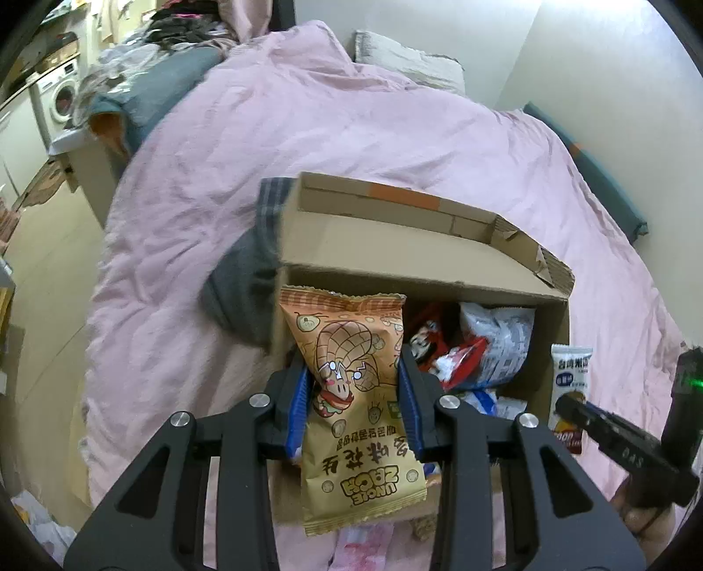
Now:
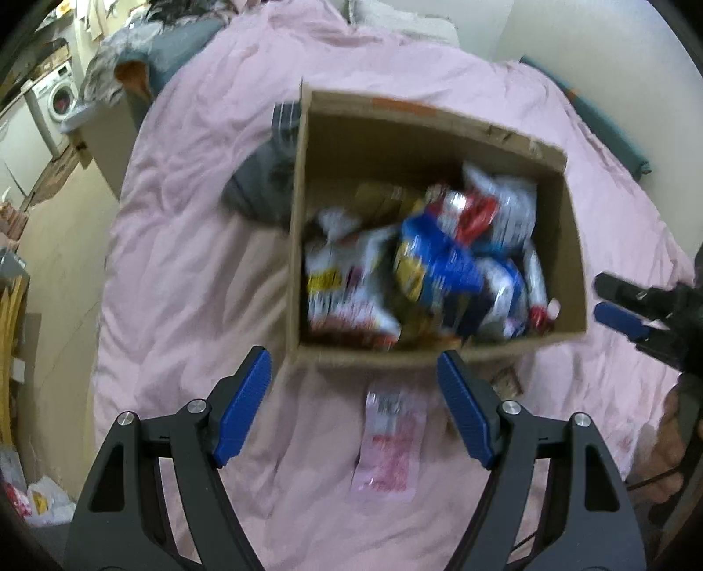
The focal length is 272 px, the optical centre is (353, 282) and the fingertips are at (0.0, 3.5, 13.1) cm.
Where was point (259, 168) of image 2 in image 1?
[239, 273]
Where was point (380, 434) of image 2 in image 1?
[352, 542]
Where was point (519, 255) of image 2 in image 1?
[504, 385]
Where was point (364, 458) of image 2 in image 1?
[336, 560]
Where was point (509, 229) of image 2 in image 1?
[498, 368]
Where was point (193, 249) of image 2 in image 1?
[172, 358]
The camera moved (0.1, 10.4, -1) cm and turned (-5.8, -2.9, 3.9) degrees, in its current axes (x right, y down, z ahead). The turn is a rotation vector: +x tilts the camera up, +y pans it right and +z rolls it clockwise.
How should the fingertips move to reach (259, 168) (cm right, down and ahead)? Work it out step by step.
Same point in image 1: (239, 273)
Lens distortion: too large to triangulate
Depth by eye: about 28.3 cm
Right of the camera: about -10.9 cm
Down from the camera: about -13.3 cm
Offset = (right, down, depth) - fingertips = (-10.9, -13.3, 28.3) - (0.0, 3.5, 13.1) = (-10.9, -16.8, 15.2) cm
Between the fingers? no
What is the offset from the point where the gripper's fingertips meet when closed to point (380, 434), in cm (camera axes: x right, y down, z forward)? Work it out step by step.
Same point in image 1: (352, 542)
Lens distortion: too large to triangulate
Depth by eye: about 20.3 cm
Right of the camera: about 2.3 cm
Down from the camera: about 12.9 cm
Offset = (right, down, depth) - fingertips = (2.3, 12.9, 20.3) - (0.0, 3.5, 13.1) = (2.3, 9.4, 7.2) cm
Between the fingers? no
